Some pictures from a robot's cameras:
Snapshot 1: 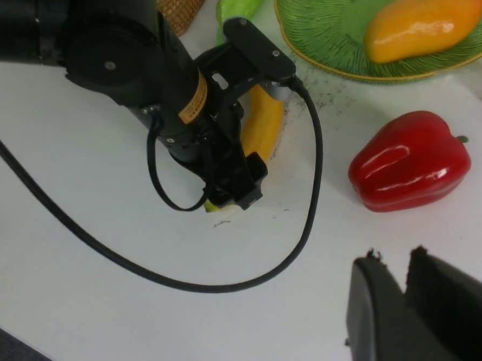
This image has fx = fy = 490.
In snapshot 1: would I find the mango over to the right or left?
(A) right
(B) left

(A) right

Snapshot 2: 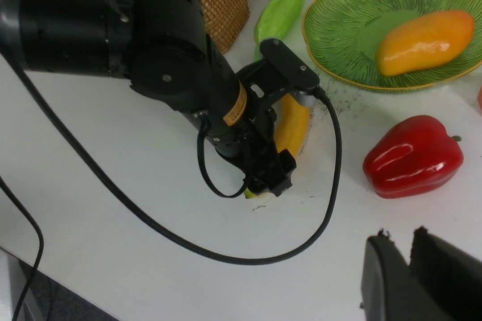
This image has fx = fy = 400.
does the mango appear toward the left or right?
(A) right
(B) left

(A) right

